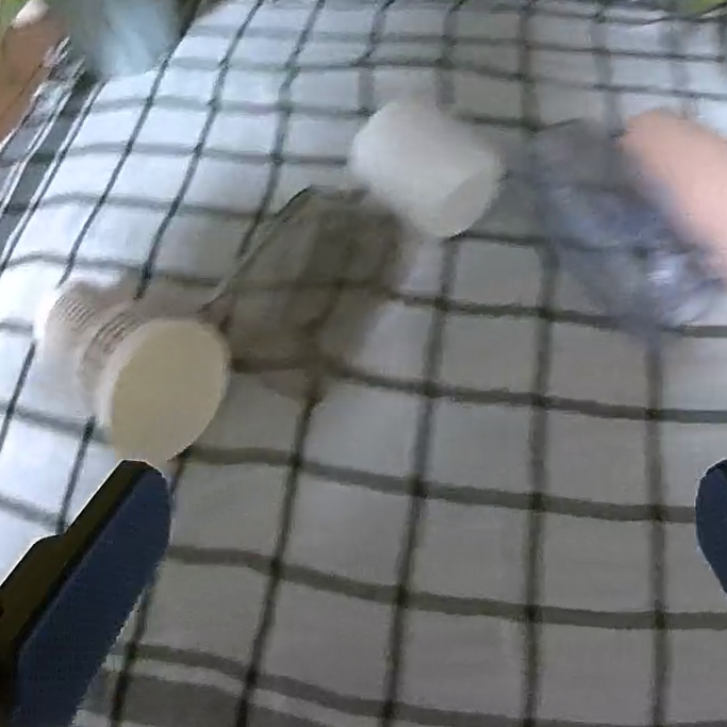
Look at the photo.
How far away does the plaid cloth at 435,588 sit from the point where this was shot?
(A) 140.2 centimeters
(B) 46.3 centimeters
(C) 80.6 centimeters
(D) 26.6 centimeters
D
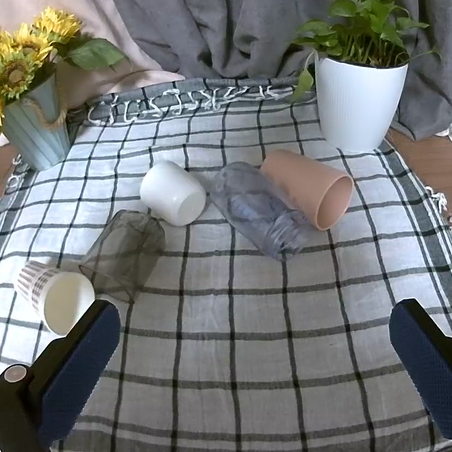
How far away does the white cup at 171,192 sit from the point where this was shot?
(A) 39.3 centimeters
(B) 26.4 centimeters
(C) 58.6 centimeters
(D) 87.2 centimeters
A
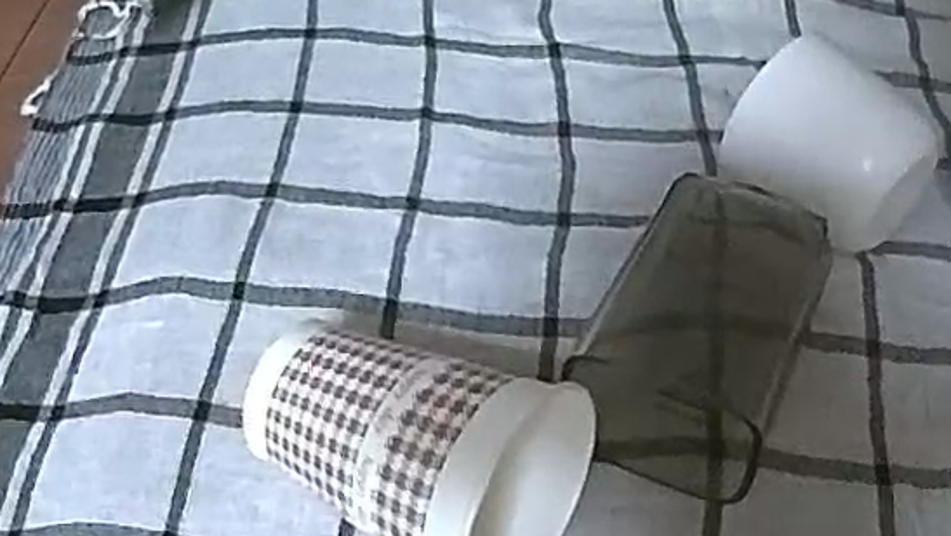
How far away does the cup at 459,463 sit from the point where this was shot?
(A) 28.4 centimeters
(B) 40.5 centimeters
A
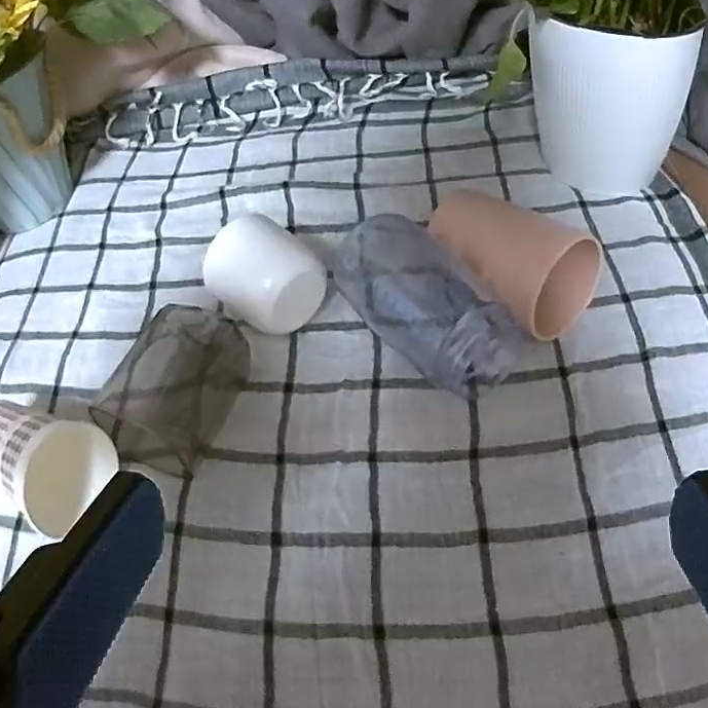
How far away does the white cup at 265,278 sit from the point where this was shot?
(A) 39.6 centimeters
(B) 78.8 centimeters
A
